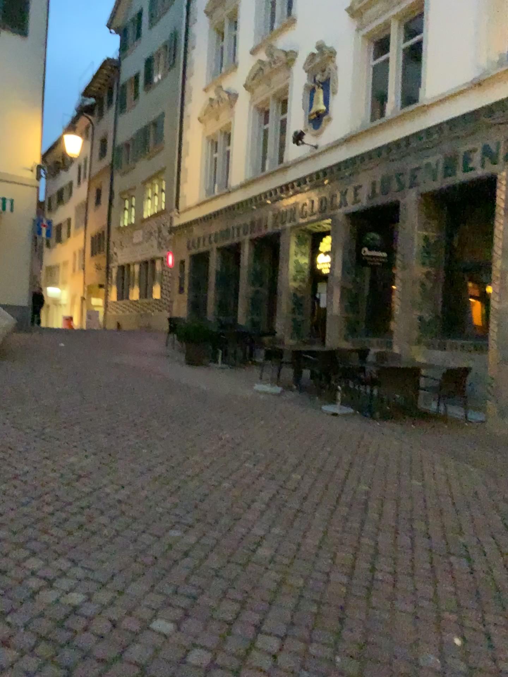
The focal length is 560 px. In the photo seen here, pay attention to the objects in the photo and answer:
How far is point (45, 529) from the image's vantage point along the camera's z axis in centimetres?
301

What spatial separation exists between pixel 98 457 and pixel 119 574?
174 cm

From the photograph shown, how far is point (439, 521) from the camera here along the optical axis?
3910 millimetres

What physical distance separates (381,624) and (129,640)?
1.12 metres

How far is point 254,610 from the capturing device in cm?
249

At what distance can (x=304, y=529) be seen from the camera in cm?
350

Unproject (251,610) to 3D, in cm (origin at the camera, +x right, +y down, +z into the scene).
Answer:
(-1, 125, 249)

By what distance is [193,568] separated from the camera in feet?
9.17

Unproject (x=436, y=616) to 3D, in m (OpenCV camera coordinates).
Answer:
(0.86, 1.34, 2.62)

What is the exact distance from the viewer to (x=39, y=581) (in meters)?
2.49

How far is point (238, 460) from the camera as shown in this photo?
15.7 feet

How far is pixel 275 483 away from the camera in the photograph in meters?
4.32

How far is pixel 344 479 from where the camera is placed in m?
4.69

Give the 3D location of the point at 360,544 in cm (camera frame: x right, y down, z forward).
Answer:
(64, 128, 335)
